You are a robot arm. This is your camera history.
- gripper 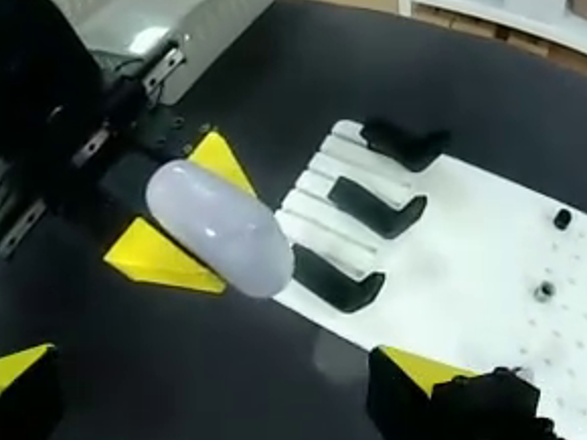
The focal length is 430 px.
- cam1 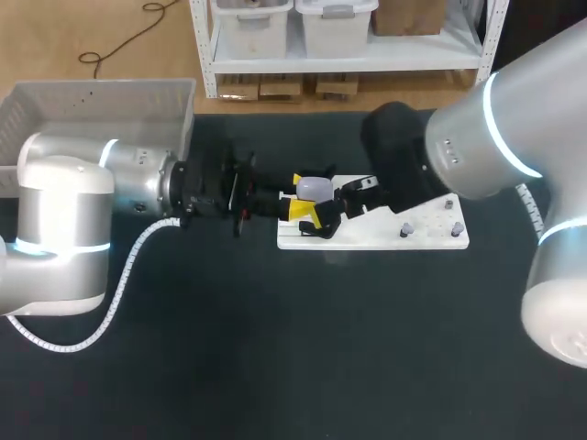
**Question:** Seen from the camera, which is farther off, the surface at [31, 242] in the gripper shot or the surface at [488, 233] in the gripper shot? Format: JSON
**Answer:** {"result": "surface at [31, 242] in the gripper shot"}

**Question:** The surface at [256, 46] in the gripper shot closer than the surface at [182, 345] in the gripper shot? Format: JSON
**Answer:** {"result": false}

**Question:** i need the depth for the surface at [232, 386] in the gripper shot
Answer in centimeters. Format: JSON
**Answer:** {"result_cm": 25.6}

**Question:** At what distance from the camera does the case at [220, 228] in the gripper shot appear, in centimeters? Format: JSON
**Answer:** {"result_cm": 12.0}

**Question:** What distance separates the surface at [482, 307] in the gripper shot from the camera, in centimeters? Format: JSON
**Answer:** {"result_cm": 25.3}

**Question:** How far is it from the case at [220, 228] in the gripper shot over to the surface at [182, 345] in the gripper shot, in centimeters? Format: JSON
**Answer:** {"result_cm": 18.2}

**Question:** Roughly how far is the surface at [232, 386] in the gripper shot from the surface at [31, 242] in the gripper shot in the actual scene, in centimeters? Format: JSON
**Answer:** {"result_cm": 23.1}

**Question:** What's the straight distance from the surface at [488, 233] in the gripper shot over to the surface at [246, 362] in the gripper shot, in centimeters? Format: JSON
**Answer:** {"result_cm": 18.5}

